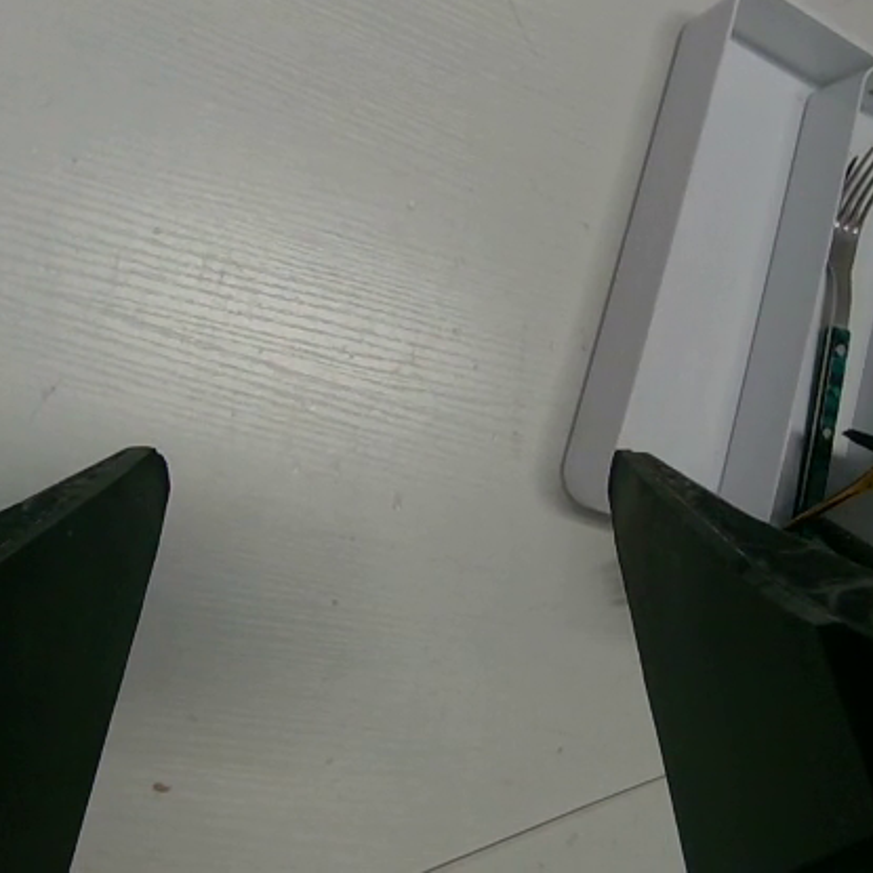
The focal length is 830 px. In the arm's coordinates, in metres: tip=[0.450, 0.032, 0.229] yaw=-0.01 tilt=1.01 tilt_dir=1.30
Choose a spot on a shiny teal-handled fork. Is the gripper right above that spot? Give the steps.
Shiny teal-handled fork: pixel (871, 169)
Going straight down, the gripper lands at: (216, 452)
Gap right in the image: about 0.358 m
Gap up in the image: about 0.158 m
Image right, in the arm's axes = (cos(yaw), sin(yaw)) = (cos(-0.01), sin(-0.01)) = (1.000, -0.010)
Image up, in the arm's axes = (-sin(yaw), cos(yaw)) = (0.010, 1.000)
Move = gap right * image right + gap up * image up = 0.358 * (1.000, -0.010) + 0.158 * (0.010, 1.000) = (0.360, 0.154) m
New position = tip + move = (0.450, 0.032) + (0.360, 0.154) = (0.810, 0.186) m
Distance to move = sqrt(0.360^2 + 0.154^2) = 0.392 m
Lined up (within 0.02 m)? 0.392 >= 0.02, so no
